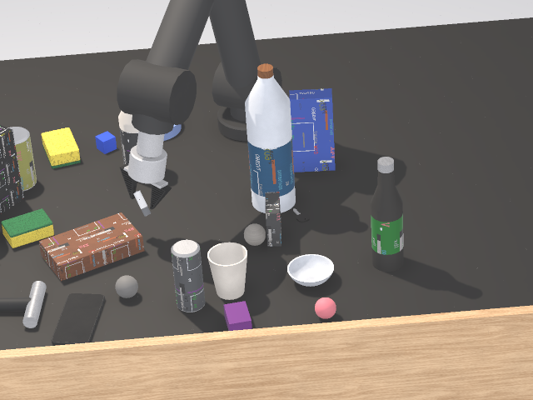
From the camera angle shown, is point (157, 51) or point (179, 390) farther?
point (157, 51)

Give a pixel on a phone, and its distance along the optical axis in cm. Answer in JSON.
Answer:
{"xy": [78, 319], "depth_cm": 333.0}

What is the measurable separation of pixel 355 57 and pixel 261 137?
2.169 feet

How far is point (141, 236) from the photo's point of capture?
348.9 centimetres

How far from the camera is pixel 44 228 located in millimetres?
3551

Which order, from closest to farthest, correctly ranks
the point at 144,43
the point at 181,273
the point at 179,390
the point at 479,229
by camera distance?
the point at 179,390 < the point at 181,273 < the point at 479,229 < the point at 144,43

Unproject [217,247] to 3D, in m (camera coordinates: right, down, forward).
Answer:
(-0.091, 0.089, 3.366)

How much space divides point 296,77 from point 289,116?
53.9 centimetres

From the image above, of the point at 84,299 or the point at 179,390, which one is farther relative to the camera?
the point at 84,299

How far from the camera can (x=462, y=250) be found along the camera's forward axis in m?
3.454

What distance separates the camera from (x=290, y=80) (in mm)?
4015

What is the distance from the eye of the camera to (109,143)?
380.2 centimetres

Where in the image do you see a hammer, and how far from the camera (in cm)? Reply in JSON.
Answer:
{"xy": [27, 304], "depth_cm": 335.7}

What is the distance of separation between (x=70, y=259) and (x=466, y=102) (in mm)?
982

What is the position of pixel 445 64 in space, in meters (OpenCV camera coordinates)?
(0.402, -0.303, 4.033)

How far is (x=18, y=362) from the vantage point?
288.8cm

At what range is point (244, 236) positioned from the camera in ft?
11.455

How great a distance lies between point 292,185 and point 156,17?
7.347 ft

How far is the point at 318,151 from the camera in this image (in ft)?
12.070
